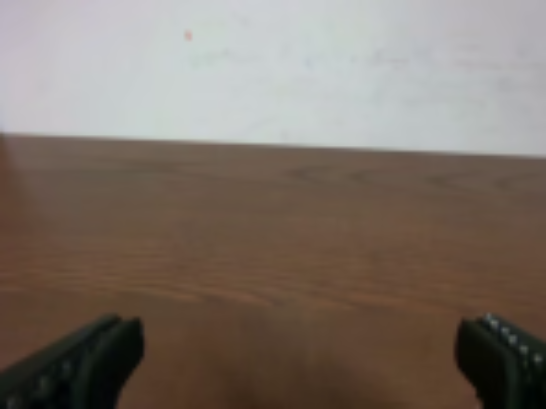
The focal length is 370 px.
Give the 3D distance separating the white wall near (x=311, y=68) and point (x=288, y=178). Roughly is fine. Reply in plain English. roughly 0.17m
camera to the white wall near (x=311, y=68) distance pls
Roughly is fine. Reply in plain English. Roughly 0.55m from the viewpoint.
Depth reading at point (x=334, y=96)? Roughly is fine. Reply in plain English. Somewhere near 0.57m.
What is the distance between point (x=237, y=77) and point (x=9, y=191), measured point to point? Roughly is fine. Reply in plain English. Estimated: 0.34m.
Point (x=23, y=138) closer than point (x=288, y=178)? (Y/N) N
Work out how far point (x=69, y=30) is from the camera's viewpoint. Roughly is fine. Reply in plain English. I'd estimate 0.57m.
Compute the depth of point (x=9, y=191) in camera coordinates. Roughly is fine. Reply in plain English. That's 0.50m.
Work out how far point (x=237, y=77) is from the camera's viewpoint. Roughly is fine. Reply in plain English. The depth is 0.57m.
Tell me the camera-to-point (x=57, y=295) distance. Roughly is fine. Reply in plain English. The camera is 0.34m from point (x=57, y=295).
